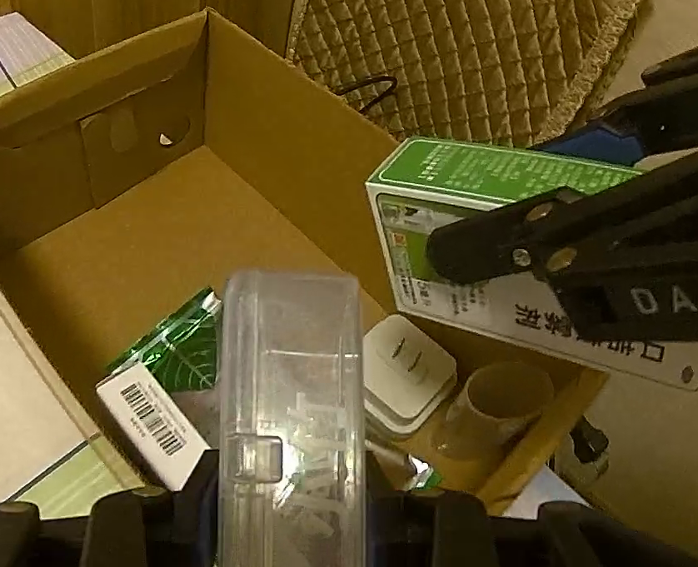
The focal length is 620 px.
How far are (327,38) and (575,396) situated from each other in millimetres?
686

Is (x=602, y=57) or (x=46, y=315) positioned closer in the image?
(x=46, y=315)

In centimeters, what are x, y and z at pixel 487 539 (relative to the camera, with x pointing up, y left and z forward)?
(-3.7, -2.1, 8.4)

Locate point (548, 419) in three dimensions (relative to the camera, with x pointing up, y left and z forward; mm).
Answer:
(-63, -96, 281)

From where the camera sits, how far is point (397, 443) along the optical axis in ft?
1.178

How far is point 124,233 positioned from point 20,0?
364 millimetres

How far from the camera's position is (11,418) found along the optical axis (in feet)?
1.069

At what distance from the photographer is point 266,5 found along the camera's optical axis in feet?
2.940

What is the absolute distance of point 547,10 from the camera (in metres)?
0.610

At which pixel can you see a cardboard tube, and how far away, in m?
(506, 400), 0.324 m

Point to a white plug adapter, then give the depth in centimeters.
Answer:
(406, 375), 36.0 centimeters

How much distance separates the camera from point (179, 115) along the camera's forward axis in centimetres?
42.6

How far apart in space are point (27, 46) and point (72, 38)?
5.44 inches

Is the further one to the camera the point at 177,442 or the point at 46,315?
the point at 46,315

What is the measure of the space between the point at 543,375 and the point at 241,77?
0.263 metres

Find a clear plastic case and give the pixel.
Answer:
(293, 417)

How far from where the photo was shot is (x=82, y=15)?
2.093 ft

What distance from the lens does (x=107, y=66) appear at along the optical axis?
1.115 ft

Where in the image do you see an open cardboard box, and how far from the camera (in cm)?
(172, 59), 37.9 cm

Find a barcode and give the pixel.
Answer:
(154,420)

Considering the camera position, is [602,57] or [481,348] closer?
[481,348]

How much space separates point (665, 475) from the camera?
3.134 ft
